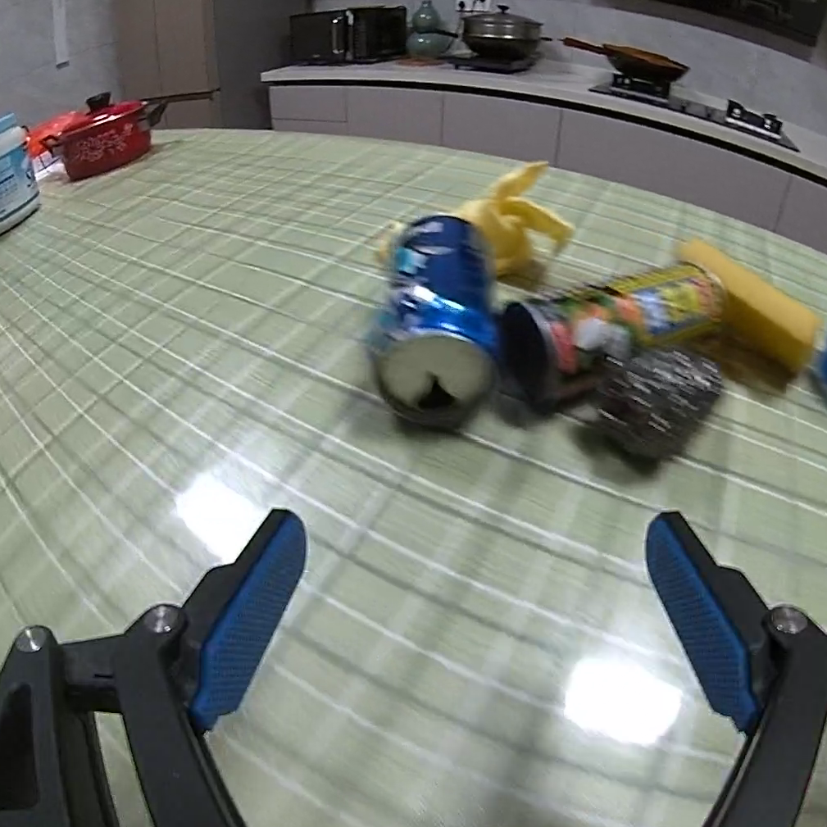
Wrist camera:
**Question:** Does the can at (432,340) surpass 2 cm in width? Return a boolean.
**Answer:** true

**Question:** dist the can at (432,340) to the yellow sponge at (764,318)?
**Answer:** approx. 19.8 cm

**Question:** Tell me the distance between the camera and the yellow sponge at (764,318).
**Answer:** approx. 25.6 cm

